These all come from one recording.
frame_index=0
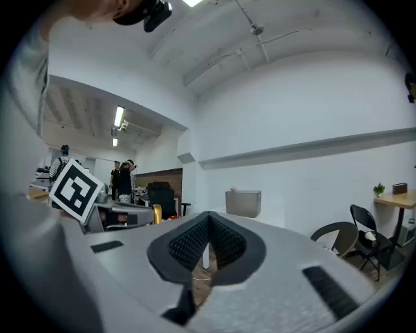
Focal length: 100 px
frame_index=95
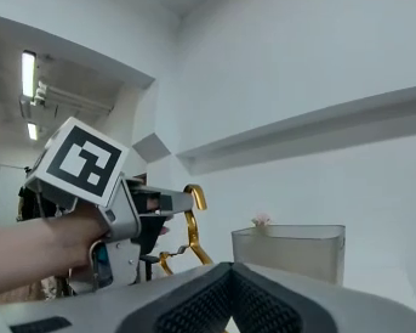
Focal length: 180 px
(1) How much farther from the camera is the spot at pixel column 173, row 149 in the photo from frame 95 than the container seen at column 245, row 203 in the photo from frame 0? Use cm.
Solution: 48 cm
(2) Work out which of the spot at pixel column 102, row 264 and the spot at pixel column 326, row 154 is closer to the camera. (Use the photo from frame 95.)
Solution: The spot at pixel column 102, row 264
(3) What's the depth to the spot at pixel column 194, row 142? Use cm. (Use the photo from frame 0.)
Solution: 180 cm
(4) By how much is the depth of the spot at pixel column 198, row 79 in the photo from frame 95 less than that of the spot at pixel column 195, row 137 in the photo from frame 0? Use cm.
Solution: 51 cm
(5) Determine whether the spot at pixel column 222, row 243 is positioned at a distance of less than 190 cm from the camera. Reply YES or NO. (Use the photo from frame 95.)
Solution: YES
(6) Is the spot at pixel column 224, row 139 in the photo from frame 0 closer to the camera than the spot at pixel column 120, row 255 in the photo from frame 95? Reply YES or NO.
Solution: NO
